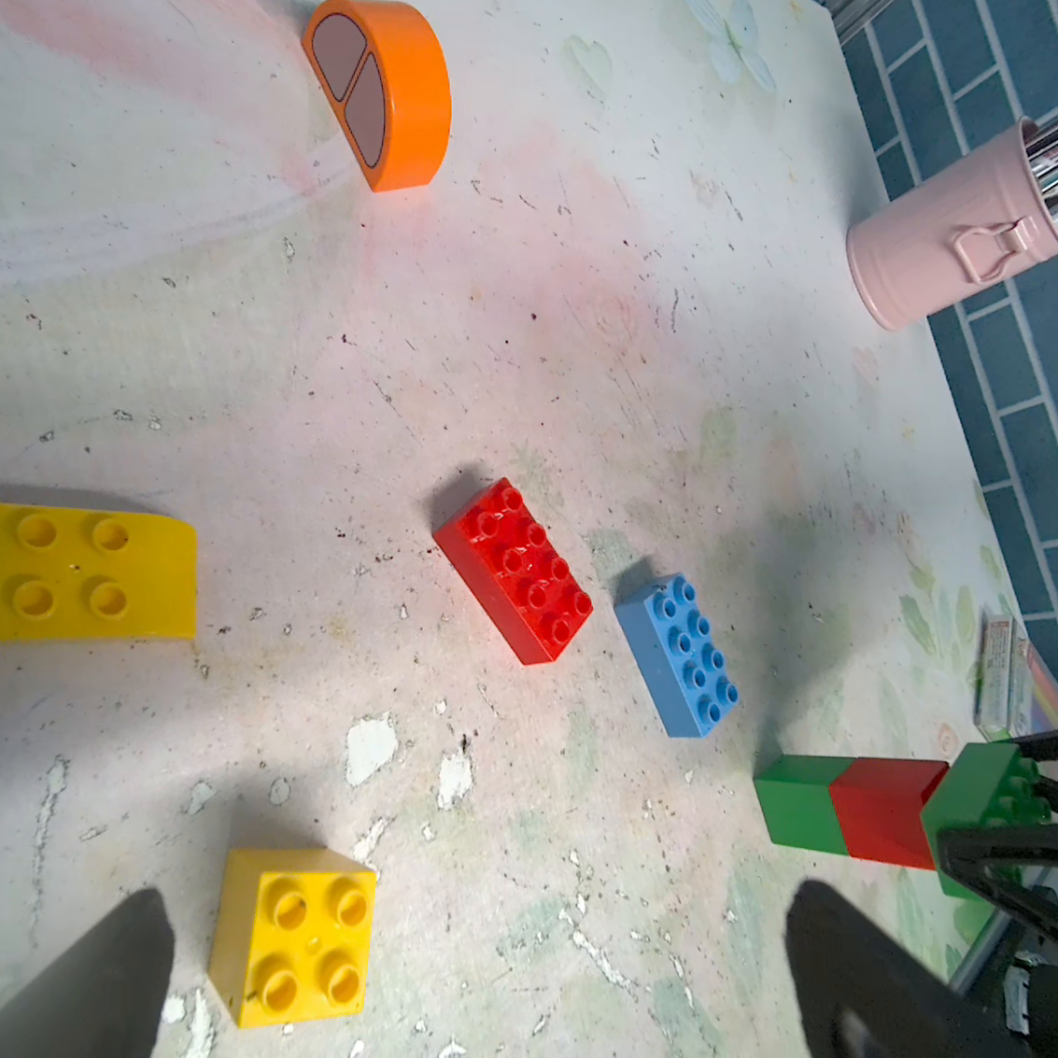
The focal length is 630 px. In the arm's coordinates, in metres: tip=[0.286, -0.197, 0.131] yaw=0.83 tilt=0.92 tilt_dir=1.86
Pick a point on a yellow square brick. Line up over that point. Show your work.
Yellow square brick: at (295, 935)
Where the gripper would land: (260, 813)
Offset right in the picture ≈ -0.001 m
Offset up in the picture ≈ -0.023 m
Picture right, in the arm's axes = (cos(yaw), sin(yaw)) = (cos(0.83), sin(0.83)) = (0.675, 0.738)
Picture up, in the arm's axes = (-sin(yaw), cos(yaw)) = (-0.738, 0.675)
Move = offset right * picture right + offset up * picture up = -0.001 * (0.675, 0.738) + (-0.023) * (-0.738, 0.675) = (0.016, -0.016) m
New position = tip + move = (0.286, -0.197) + (0.016, -0.016) = (0.302, -0.213) m
Length of the move = sqrt(0.016^2 + (-0.016)^2) = 0.023 m
Lined up to begin with (within 0.02 m)? 0.023 >= 0.02, so no
